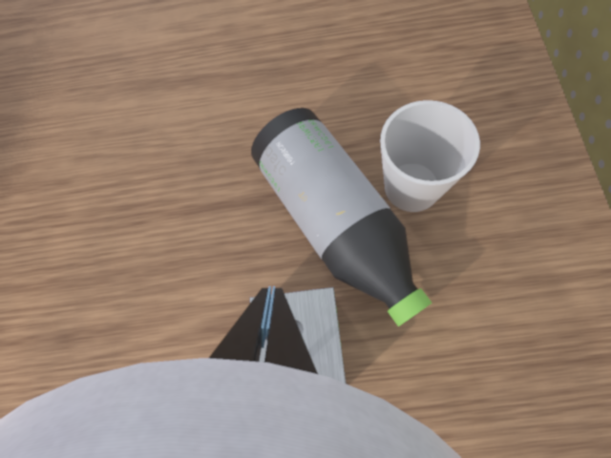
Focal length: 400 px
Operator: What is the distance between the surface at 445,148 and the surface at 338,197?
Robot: 0.106 m.
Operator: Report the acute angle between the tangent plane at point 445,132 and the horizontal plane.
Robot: 82°.
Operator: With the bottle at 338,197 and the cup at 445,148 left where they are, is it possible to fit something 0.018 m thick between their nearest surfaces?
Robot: No.
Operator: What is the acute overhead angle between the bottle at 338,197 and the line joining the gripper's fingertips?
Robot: 58°.
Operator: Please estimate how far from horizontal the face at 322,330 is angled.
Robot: 0°.
